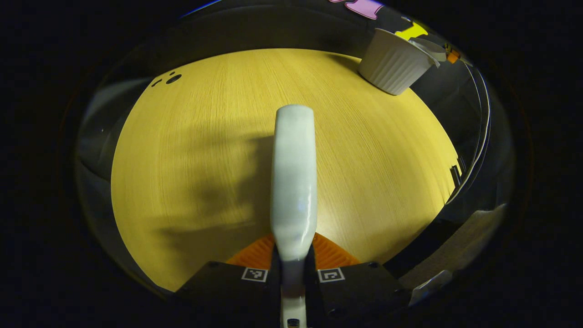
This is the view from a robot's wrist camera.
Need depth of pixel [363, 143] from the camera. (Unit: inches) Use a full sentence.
Pixel [363, 143] is at a depth of 9.1 in.
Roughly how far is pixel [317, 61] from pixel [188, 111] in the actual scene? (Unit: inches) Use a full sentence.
Between pixel [317, 61] and pixel [188, 111], the distance is 15.4 in.
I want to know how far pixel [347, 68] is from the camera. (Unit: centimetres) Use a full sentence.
The distance between the lens and pixel [347, 68] is 34.0 cm.
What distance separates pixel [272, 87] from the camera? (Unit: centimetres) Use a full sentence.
The z-distance from the camera to pixel [272, 87] is 25.0 cm.
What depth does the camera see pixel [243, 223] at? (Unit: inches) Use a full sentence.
Pixel [243, 223] is at a depth of 6.3 in.
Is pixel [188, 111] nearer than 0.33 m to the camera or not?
yes
